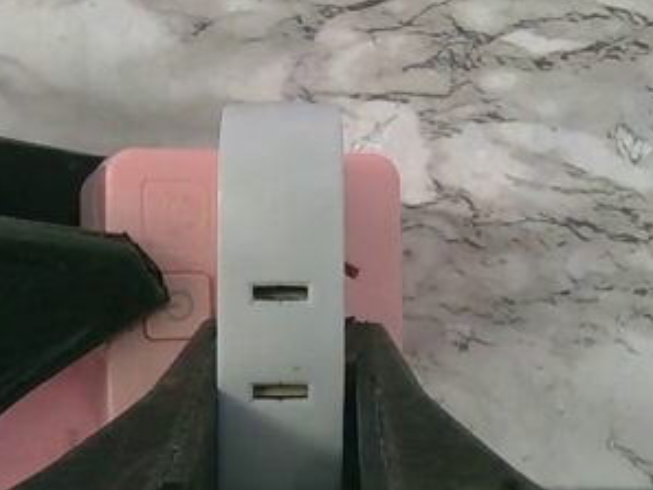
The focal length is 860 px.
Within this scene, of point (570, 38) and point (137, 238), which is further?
point (570, 38)

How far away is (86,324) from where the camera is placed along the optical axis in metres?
0.148

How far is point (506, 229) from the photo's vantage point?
0.775ft

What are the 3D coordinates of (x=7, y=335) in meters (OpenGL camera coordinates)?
(-0.053, -0.015, -0.144)

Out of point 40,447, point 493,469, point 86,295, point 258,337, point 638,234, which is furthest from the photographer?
point 638,234

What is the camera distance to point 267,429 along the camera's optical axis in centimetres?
10.9

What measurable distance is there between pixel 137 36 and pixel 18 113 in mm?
49

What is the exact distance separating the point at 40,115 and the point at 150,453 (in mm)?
214

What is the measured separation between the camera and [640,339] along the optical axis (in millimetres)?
225

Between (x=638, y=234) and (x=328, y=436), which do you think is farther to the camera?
(x=638, y=234)

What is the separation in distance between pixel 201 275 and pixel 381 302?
0.034m

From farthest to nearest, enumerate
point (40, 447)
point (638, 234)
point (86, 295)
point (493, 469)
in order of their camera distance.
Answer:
point (638, 234)
point (40, 447)
point (86, 295)
point (493, 469)

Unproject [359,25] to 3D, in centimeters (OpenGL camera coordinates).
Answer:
(1.0, 6.4, -25.1)

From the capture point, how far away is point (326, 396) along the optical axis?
0.358 feet

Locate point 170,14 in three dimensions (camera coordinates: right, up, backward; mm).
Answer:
(-49, 72, -268)

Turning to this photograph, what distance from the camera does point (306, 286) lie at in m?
0.110

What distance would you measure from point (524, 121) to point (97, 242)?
13.3cm

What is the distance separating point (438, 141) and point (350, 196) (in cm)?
9.3

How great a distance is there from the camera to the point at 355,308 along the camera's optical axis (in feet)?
0.527

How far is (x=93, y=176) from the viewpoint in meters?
0.165

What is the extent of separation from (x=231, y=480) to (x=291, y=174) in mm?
40

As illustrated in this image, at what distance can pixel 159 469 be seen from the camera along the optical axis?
0.087 metres

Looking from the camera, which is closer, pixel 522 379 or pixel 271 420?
pixel 271 420
